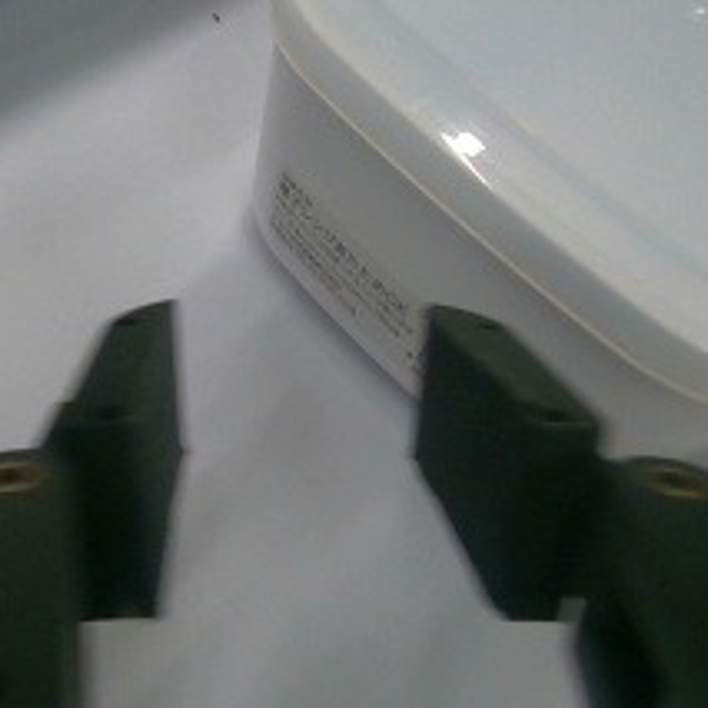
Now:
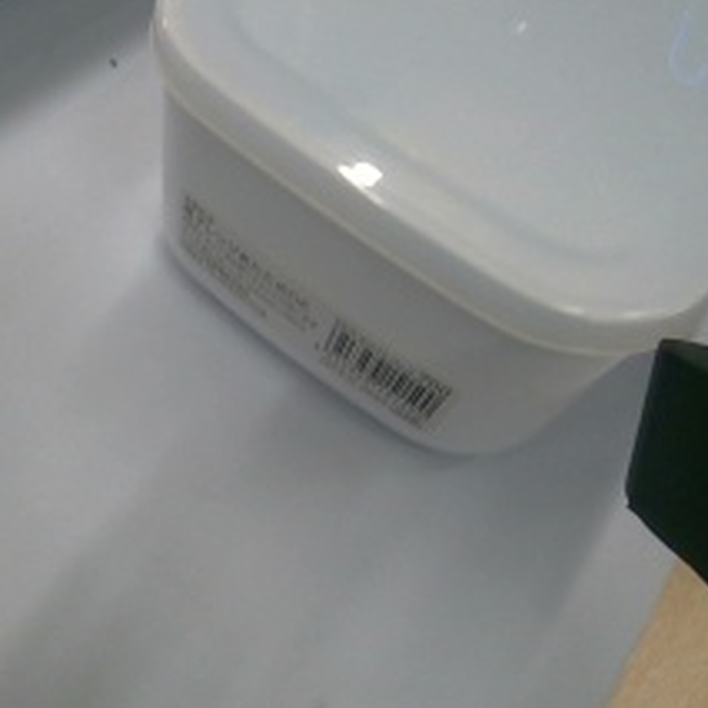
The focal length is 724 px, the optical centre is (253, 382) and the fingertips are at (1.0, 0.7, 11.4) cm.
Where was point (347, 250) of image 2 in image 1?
[464, 257]
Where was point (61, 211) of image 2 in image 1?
[144, 174]
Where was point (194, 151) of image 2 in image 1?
[300, 124]
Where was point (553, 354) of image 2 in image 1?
[686, 400]
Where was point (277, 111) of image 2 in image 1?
[406, 89]
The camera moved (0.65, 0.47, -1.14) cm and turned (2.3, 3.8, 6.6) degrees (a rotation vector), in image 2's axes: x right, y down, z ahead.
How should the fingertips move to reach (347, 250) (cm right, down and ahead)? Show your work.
In image 1: (464, 257)
Lens distortion: small
Without the rotation = (464, 257) rotated by (-2.3, -3.8, -6.6) degrees = (398, 268)
Shift in x = 398 - 347 = 51 px
Pixels from centre = 398 - 253 = 145 px
Depth = (focal length * move right - pixels from centre * move ahead) / shift = (724 * 0.65 - 145 * (-1.14)) / 51 = (470.6 - (-165.3)) / 51 = 635.9 / 51 = 12.5 cm
Right of the camera = (x - centre x) * depth / focal length = (347 - 253) * 12.5 / 724 = 1.6 cm
Down from the camera = (y - centre y) * depth / focal length = (250 - 382) * 12.5 / 724 = -2.3 cm
Offset = (right, down, depth) - fingertips = (1.6, -2.3, 12.5) - (1.0, 0.7, 11.4) = (0.6, -3.0, 1.1) cm
Would closing now pinch that exact spot? no
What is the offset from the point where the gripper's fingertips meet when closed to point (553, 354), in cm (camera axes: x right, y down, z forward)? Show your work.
In image 1: (686, 400)
Lens distortion: small
Without the rotation = (686, 400) rotated by (-2.3, -3.8, -6.6) degrees = (624, 382)
Shift in x = 624 - 553 = 71 px
Pixels from centre = 624 - 253 = 371 px
Depth = (focal length * move right - pixels from centre * move ahead) / shift = (724 * 0.65 - 371 * (-1.14)) / 71 = (470.6 - (-422.94)) / 71 = 893.54 / 71 = 12.6 cm
Right of the camera = (x - centre x) * depth / focal length = (553 - 253) * 12.6 / 724 = 5.2 cm
Down from the camera = (y - centre y) * depth / focal length = (354 - 382) * 12.6 / 724 = -0.5 cm
Offset = (right, down, depth) - fingertips = (5.2, -0.5, 12.6) - (1.0, 0.7, 11.4) = (4.2, -1.2, 1.2) cm
Would closing now pinch that exact spot? no
